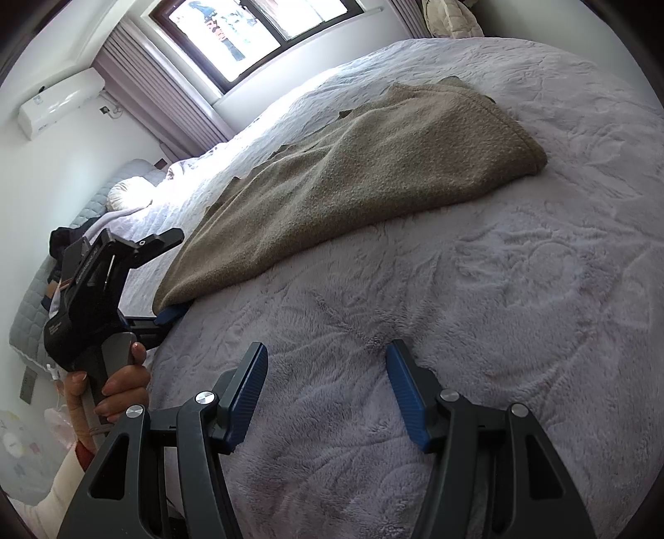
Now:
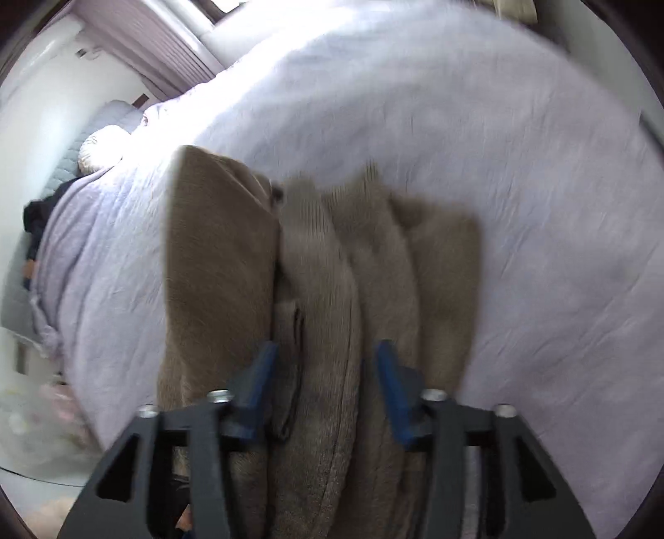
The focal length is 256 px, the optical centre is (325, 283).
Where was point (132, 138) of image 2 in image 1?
[158, 188]
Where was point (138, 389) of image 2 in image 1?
hidden
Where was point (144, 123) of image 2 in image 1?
[169, 177]
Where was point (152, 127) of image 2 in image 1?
[177, 179]
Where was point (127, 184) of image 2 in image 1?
[159, 218]
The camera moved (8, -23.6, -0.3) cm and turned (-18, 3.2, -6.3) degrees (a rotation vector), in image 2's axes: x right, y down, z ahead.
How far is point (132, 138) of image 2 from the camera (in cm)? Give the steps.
Same point in image 1: (158, 188)
Lens distortion: too large to triangulate
Depth by eye ≈ 96.6 cm
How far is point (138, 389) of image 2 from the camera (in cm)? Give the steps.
Same point in image 1: hidden, so can't triangulate
Depth by eye ≈ 28.7 cm
